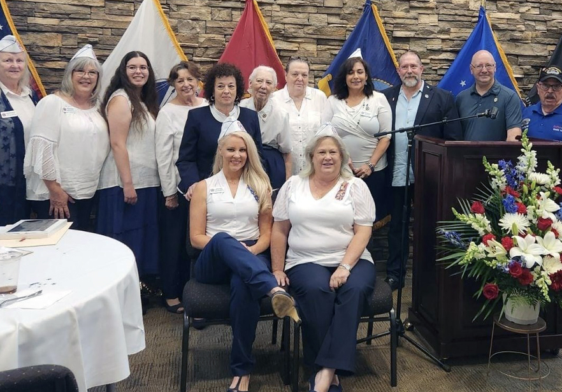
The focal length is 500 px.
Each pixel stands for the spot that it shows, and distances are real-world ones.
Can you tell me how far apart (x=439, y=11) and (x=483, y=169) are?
2.12m

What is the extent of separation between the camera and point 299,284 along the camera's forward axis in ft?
7.11

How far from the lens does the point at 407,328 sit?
274 centimetres

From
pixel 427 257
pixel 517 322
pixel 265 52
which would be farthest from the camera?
pixel 265 52

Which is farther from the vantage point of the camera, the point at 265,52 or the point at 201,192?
the point at 265,52

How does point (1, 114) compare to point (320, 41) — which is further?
point (320, 41)

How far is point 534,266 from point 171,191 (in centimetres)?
194

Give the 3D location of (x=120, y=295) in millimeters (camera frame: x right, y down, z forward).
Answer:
(-481, 298, 1503)

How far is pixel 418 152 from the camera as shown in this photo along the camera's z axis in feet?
8.51

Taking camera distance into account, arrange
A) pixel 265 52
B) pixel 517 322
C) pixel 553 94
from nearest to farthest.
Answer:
pixel 517 322, pixel 553 94, pixel 265 52

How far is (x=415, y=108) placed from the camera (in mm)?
3214

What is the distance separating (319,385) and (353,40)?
8.57ft

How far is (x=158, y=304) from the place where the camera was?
3189 mm

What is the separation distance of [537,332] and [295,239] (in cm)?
111

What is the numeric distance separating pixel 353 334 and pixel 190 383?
2.52ft

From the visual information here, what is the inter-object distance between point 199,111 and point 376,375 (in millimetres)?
1638

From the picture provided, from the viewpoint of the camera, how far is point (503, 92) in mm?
3176

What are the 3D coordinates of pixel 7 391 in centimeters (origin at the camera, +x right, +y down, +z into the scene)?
(-47, 33, 86)

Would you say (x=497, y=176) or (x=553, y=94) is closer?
(x=497, y=176)

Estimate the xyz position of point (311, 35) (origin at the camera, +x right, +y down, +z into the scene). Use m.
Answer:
(0.23, -1.21, 3.77)

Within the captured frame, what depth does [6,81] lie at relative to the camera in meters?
2.81

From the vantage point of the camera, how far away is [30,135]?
8.86 feet

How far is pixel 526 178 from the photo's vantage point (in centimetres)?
216
